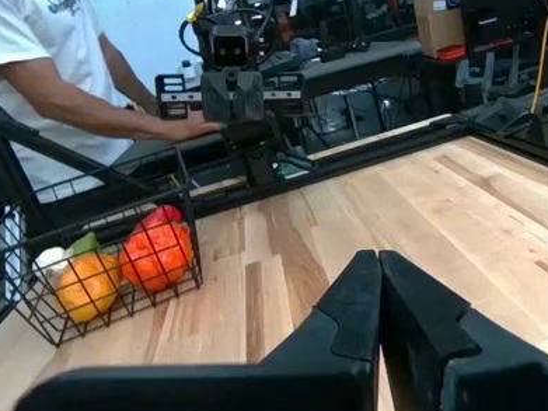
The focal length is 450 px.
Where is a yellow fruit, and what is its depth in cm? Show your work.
Location: (90, 272)
Edges: (74, 258), (107, 308)
Apparent span = √((107 - 74)² + (308 - 258)²) = 60 px
Actual span ≈ 6.9 cm
Distance = focal length · actual span / apparent span = 450 · 6.9 / 60 = 51.8 cm
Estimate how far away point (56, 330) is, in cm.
50.7
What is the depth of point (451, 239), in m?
0.49
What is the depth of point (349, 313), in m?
0.07
